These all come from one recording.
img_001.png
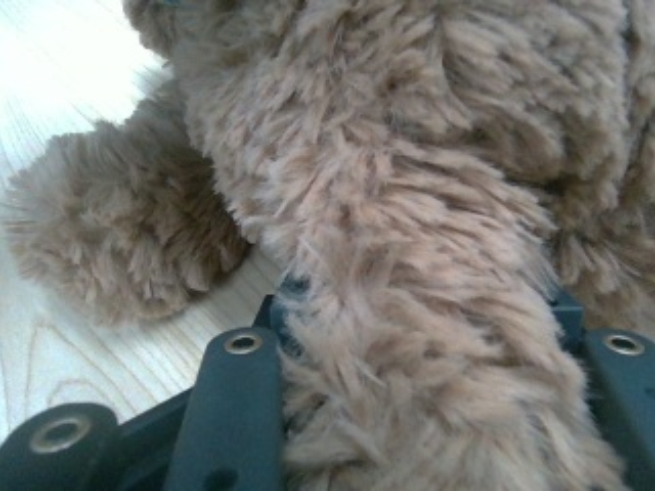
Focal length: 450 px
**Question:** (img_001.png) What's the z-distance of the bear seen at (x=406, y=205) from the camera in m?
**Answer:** 0.070

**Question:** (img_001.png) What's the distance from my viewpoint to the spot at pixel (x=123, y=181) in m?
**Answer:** 0.139

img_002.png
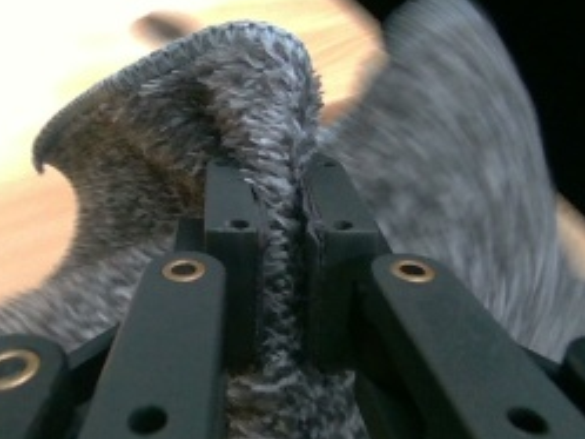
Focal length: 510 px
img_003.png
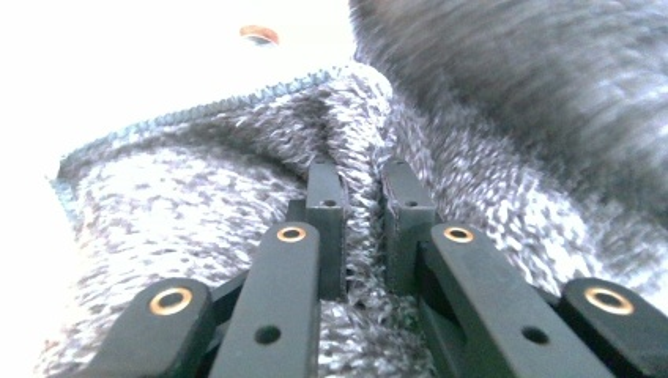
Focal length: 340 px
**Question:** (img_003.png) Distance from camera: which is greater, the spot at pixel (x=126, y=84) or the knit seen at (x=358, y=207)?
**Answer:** spot at pixel (x=126, y=84)

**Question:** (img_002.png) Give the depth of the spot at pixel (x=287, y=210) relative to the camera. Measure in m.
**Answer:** 0.102

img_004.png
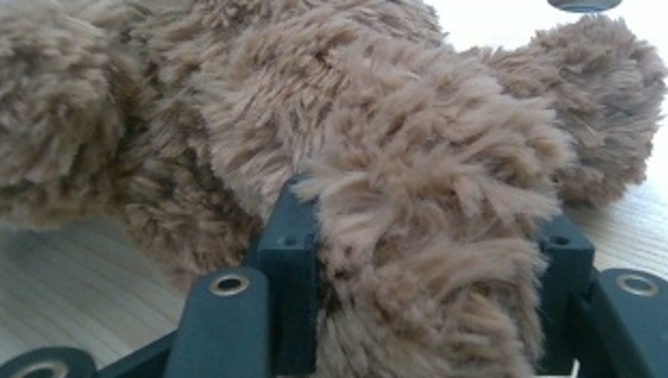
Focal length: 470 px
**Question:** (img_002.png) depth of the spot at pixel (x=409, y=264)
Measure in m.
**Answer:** 0.081

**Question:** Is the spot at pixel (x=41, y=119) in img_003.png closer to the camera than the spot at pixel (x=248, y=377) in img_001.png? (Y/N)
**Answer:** N

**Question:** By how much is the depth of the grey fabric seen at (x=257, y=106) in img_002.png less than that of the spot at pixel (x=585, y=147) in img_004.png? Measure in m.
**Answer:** 0.060

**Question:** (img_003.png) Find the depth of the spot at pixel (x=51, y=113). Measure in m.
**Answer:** 0.243

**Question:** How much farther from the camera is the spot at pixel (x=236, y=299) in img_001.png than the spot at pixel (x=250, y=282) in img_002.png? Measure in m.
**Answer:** 0.053

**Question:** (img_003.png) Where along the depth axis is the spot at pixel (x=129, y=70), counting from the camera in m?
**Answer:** 0.293

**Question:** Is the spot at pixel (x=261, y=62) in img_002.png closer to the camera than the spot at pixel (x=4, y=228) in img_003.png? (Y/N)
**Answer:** Y

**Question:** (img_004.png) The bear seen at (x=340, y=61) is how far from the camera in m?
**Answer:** 0.095

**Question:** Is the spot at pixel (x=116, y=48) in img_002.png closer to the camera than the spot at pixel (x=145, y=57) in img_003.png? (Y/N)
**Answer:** N

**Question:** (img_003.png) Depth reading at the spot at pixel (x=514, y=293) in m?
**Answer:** 0.058

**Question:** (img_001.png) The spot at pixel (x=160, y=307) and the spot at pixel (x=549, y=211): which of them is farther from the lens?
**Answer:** spot at pixel (x=160, y=307)

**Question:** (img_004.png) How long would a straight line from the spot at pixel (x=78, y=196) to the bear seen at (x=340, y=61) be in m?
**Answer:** 0.081

